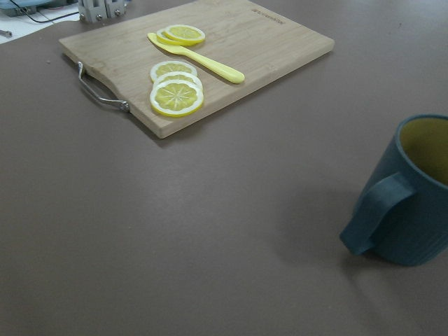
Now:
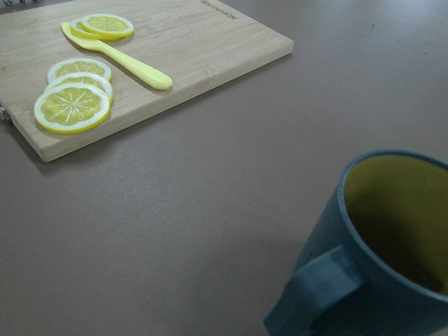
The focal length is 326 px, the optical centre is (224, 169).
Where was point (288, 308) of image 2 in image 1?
[363, 215]
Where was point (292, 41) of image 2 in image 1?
[333, 41]
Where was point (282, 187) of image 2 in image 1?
[338, 154]
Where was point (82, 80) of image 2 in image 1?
[178, 78]
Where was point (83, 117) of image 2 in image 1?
[186, 105]
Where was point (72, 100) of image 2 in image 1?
[176, 92]
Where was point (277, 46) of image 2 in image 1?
[321, 45]
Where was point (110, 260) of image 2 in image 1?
[222, 202]
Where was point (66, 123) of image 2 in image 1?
[175, 109]
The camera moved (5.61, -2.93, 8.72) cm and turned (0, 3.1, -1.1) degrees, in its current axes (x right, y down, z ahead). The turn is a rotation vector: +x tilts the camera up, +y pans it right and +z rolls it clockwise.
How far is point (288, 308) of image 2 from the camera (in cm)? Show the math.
Same point in image 1: (363, 215)
Lens distortion: small
With the camera's turn undone = (363, 215) rotated by (0, -3.1, 1.1) degrees = (342, 216)
Parallax in y = 216 - 308 = -92 px
Pixels from centre = 216 - 169 = 47 px
Depth = (focal length * move down - pixels from centre * move ahead) / parallax = (326 * (-2.93) - 47 * 8.72) / (-92) = (-955.18 - 409.84) / (-92) = -1365.02 / (-92) = 14.8 cm
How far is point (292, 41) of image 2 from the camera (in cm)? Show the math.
Same point in image 1: (333, 41)
Lens distortion: small
With the camera's turn undone = (333, 41) rotated by (0, -3.1, 1.1) degrees = (316, 45)
Parallax in x = 316 - 292 = 24 px
Pixels from centre = 316 - 224 = 92 px
Depth = (focal length * move right - pixels from centre * move ahead) / parallax = (326 * 5.61 - 92 * 8.72) / 24 = (1828.86 - 802.24) / 24 = 1026.62 / 24 = 42.8 cm
